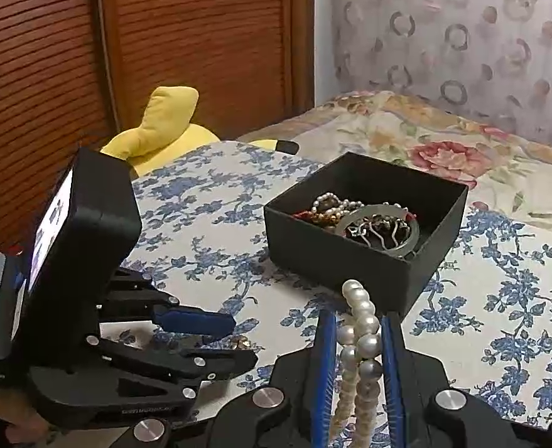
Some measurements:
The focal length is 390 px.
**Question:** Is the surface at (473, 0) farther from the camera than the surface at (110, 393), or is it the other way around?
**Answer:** surface at (473, 0)

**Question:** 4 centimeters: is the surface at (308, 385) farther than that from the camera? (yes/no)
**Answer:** Yes.

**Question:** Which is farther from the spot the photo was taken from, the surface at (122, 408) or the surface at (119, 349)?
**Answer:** surface at (119, 349)

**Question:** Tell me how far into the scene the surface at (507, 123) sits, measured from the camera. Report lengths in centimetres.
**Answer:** 176.8

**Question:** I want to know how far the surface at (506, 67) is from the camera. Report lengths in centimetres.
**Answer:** 162.5

